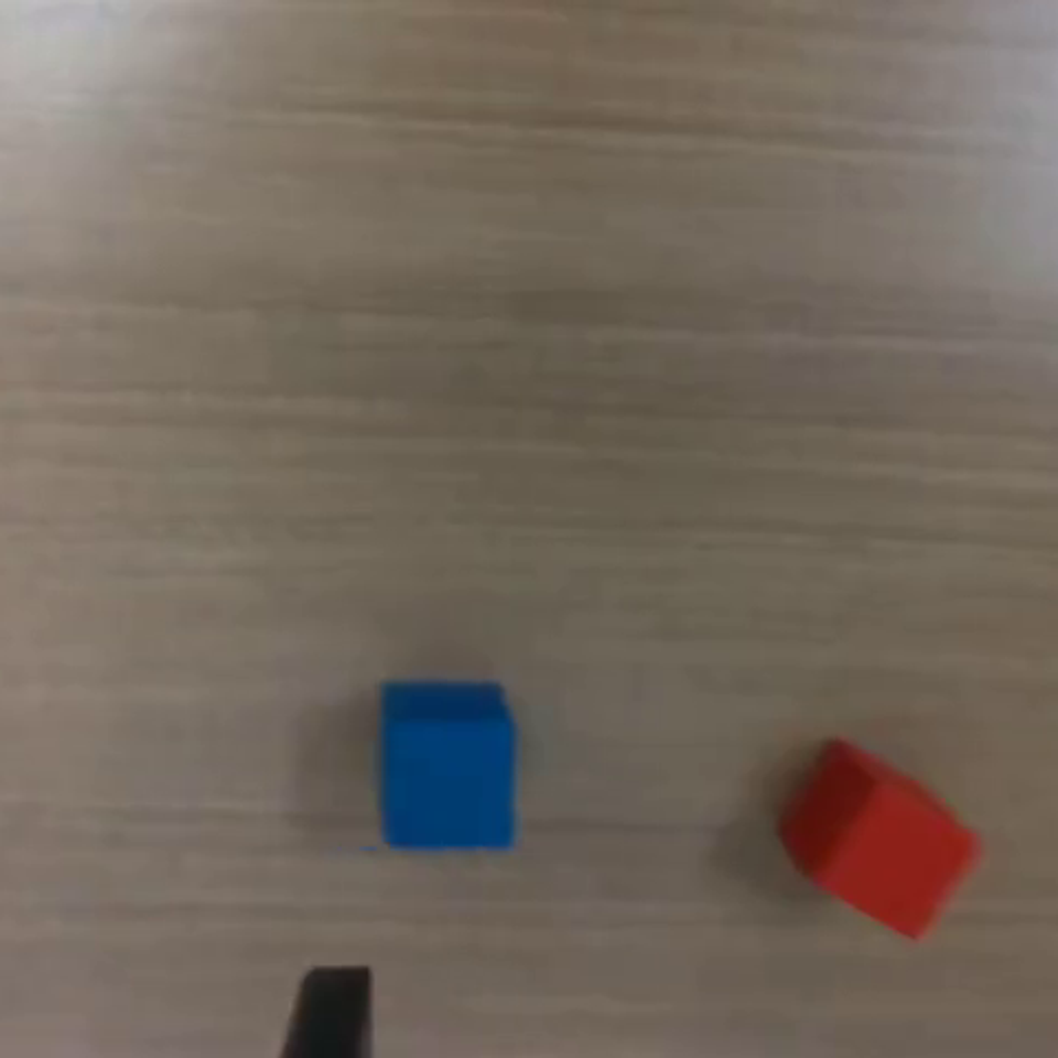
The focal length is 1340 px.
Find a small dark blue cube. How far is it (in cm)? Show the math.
Position in the image: (446, 732)
Endpoints: (447, 684), (447, 849)
Size in the image = 849 - 684 = 165 px
Real size ~ 3.4 cm
Depth = focal length * real size / size in the image = 1340 * 3.4 / 165 = 27.6 cm
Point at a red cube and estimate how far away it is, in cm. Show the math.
Position in the image: (867, 832)
Endpoints: (800, 791), (953, 887)
Size in the image = sqrt((953 - 800)**2 + (887 - 791)**2) = 181 px
Real size ~ 3.5 cm
Depth = focal length * real size / size in the image = 1340 * 3.5 / 181 = 25.9 cm
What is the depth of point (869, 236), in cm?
26.9
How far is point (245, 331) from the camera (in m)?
0.263
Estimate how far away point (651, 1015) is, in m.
0.299
